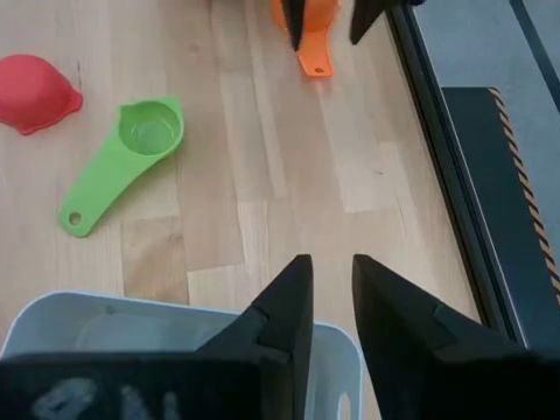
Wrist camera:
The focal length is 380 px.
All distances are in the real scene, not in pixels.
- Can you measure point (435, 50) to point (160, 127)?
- Looks like 1.520 m.
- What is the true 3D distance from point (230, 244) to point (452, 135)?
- Best guess: 0.230 m.
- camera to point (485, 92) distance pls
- Close to 1.459 m.
